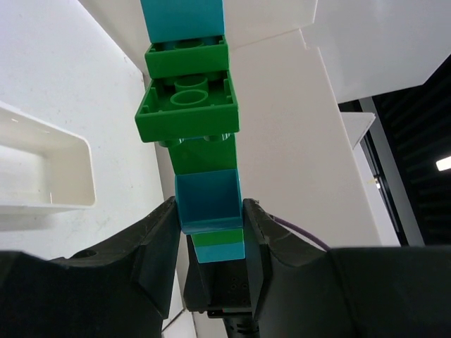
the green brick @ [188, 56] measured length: 33 millimeters
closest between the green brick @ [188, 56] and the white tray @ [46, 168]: the green brick
